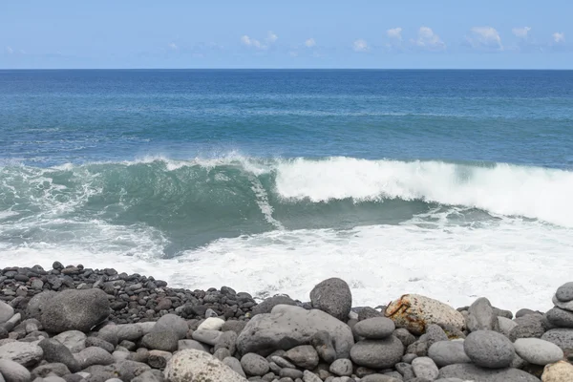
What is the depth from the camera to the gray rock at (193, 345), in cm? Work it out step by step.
Edges: (177, 347), (207, 348)
Real size across the view ~ 36.1 cm
Size in the image = sqrt((207 - 177)**2 + (348 - 347)**2) = 30 px
Focal length ~ 620 px
Depth = focal length * real size / size in the image = 620 * 36.1 / 30 = 746.1 cm
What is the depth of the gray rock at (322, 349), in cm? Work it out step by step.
Edges: (316, 332), (333, 361)
Real size across the view ~ 38.1 cm
Size in the image = sqrt((333 - 316)**2 + (361 - 332)**2) = 34 px
Depth = focal length * real size / size in the image = 620 * 38.1 / 34 = 694.8 cm
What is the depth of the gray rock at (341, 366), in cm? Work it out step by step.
Edges: (329, 367), (353, 367)
Real size across the view ~ 26.7 cm
Size in the image = 353 - 329 = 24 px
Depth = focal length * real size / size in the image = 620 * 26.7 / 24 = 689.8 cm
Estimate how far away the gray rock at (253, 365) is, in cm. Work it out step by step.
Edges: (240, 364), (269, 364)
Real size across the view ~ 31.0 cm
Size in the image = 269 - 240 = 29 px
Depth = focal length * real size / size in the image = 620 * 31.0 / 29 = 662.8 cm
